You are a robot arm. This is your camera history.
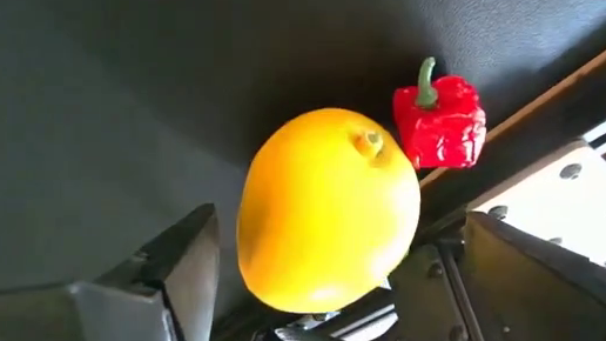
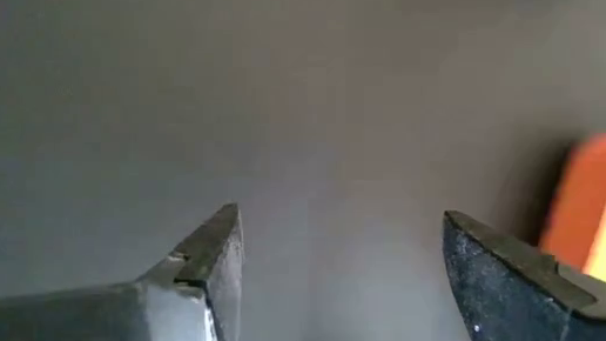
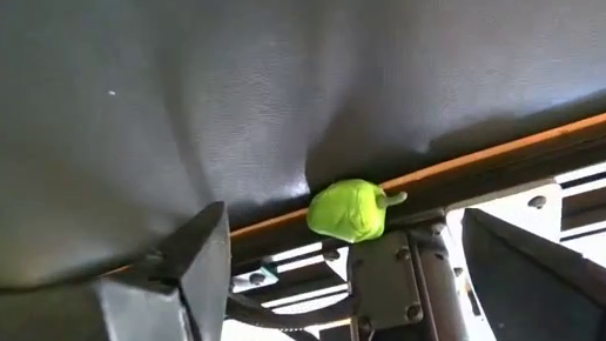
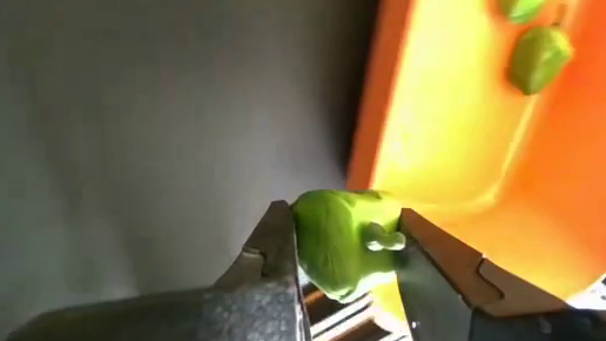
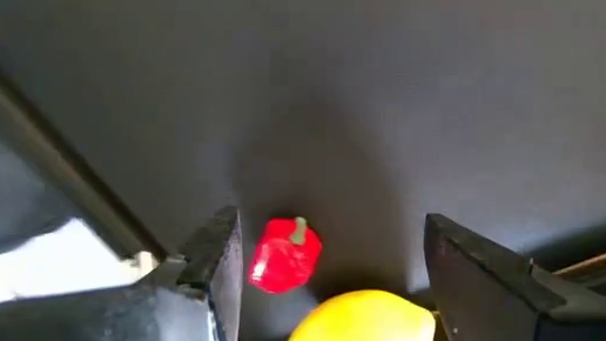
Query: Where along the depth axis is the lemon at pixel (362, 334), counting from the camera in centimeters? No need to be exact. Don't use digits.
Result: seventeen centimetres
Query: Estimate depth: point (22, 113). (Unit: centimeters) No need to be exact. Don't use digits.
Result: twenty centimetres
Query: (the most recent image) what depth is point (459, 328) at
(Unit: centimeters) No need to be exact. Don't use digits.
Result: eight centimetres
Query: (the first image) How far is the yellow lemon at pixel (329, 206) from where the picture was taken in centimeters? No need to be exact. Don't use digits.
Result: ten centimetres
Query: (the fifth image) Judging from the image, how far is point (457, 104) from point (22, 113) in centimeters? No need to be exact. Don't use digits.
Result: twenty-one centimetres
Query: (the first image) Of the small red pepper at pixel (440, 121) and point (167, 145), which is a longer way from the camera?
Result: point (167, 145)
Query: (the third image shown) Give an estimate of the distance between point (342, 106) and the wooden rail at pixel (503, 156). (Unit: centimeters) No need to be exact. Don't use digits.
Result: eight centimetres
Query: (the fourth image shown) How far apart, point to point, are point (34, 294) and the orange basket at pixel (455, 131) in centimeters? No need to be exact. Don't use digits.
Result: twenty-five centimetres
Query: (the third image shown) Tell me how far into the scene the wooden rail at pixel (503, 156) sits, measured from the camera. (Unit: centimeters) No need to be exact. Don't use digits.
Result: seventeen centimetres
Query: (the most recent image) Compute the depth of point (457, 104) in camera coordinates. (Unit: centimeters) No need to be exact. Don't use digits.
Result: fifteen centimetres
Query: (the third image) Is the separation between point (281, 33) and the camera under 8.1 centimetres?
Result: no
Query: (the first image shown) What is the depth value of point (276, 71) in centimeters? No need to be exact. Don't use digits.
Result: eleven centimetres
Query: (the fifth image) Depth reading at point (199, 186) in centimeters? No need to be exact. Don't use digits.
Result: twenty centimetres
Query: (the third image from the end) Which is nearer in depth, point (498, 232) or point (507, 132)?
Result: point (498, 232)
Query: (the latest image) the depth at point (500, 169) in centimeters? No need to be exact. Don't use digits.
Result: fifteen centimetres
